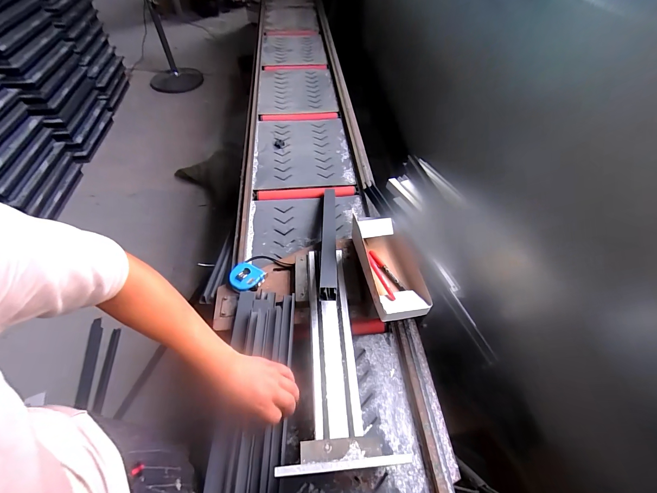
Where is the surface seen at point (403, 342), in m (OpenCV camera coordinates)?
(0.161, 0.203, 0.650)

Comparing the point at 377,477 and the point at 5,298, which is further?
the point at 377,477

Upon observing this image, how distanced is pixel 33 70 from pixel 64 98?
14.27 inches

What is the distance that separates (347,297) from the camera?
651 mm

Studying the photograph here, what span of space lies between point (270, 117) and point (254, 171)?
1.087ft

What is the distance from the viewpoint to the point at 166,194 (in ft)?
6.445

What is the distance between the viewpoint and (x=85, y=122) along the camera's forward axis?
6.917 feet

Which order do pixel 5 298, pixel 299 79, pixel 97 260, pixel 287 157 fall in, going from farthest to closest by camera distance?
pixel 299 79, pixel 287 157, pixel 97 260, pixel 5 298

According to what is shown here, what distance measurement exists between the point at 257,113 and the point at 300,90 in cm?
26.0

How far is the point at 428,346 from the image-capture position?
0.948 metres

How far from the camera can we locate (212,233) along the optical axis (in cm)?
179.1

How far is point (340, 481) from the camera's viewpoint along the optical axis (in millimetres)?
523

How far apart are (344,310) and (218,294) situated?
0.279 metres

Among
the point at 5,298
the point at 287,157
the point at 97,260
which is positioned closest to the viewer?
the point at 5,298

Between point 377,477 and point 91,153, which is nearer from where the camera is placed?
point 377,477

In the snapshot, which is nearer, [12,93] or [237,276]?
[237,276]

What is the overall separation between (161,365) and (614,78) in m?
2.466

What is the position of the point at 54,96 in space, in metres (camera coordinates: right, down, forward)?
(-1.762, -0.967, 1.963)

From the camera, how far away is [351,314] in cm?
65.6

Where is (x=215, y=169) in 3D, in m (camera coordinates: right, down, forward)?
(-0.707, -0.483, 1.913)

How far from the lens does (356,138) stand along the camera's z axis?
1.182 metres

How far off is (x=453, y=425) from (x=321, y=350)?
58.5cm

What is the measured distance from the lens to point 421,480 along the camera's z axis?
52.9cm
